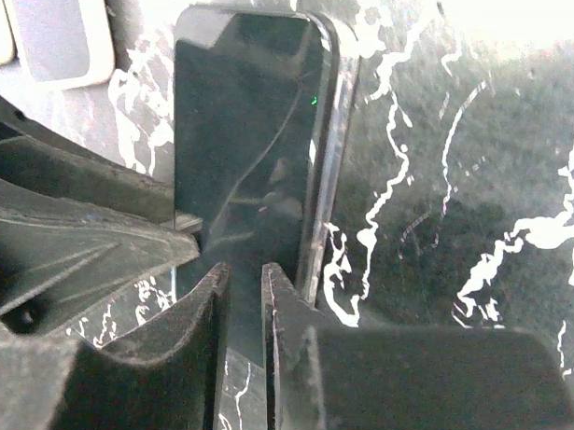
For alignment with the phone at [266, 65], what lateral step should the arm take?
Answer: 0.9 centimeters to the right
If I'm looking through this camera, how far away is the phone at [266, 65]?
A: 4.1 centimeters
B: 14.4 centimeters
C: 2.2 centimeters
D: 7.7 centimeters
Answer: B
